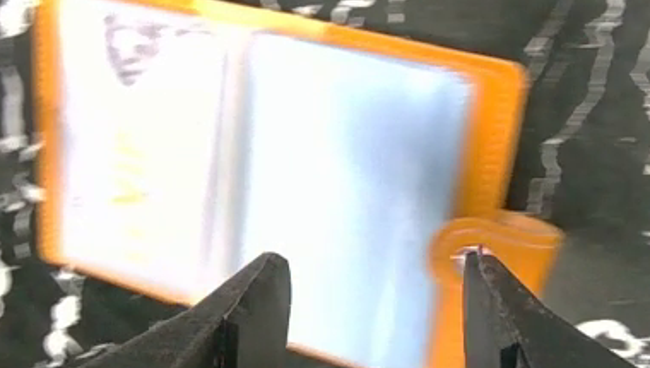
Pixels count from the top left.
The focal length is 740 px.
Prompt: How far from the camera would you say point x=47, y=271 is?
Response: Approximately 29.0 cm.

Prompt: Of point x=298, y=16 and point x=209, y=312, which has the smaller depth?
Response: Point x=209, y=312.

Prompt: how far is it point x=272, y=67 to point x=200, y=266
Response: Approximately 7.2 cm.

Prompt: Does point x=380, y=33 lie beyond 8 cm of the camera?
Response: Yep.

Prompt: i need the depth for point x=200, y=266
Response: Approximately 24.6 cm.

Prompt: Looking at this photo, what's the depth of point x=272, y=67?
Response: Approximately 21.4 cm.

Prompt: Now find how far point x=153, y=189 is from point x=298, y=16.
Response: Approximately 7.5 cm.

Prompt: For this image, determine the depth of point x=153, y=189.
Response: Approximately 24.6 cm.

